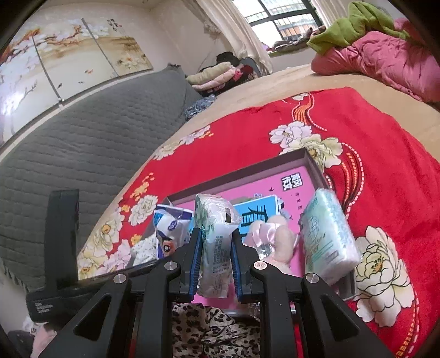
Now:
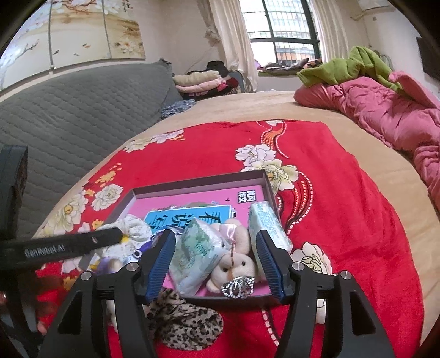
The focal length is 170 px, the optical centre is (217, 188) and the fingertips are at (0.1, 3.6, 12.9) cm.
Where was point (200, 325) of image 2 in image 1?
[252, 345]
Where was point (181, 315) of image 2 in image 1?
[229, 338]
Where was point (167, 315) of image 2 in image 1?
[213, 338]
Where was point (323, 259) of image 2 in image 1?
[389, 244]
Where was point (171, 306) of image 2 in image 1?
[217, 328]
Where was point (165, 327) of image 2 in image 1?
[213, 349]
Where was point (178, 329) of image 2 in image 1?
[227, 350]
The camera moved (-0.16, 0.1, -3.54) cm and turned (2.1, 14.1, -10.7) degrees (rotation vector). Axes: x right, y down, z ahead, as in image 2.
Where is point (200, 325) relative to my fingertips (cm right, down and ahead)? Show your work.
In image 1: (252, 345)
Lens distortion: too large to triangulate
Depth by eye ≈ 12.5 cm
Right of the camera ≈ -1.6 cm
Down from the camera ≈ 13.3 cm
From the fingertips = (right, down, depth) - fingertips = (-1.6, 13.3, 12.5) - (0.1, 3.6, 12.9) = (-1.7, 9.7, -0.4) cm
Would closing now pinch that exact spot? no
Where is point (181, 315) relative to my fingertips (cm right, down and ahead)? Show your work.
In image 1: (229, 338)
Lens distortion: too large to triangulate
Depth by eye ≈ 12.2 cm
Right of the camera ≈ -3.3 cm
Down from the camera ≈ 11.7 cm
From the fingertips = (right, down, depth) - fingertips = (-3.3, 11.7, 12.2) - (0.1, 3.6, 12.9) = (-3.4, 8.1, -0.7) cm
Would closing now pinch that exact spot? no
